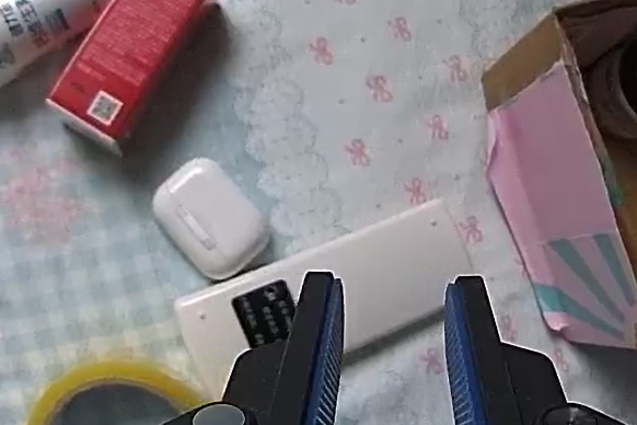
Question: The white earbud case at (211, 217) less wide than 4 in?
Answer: yes

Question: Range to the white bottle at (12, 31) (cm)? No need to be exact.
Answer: ~30 cm

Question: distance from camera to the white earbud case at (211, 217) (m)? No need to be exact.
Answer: ~0.33 m

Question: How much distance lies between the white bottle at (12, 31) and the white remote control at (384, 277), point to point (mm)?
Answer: ~234 mm

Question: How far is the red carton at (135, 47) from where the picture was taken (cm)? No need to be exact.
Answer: ~31 cm

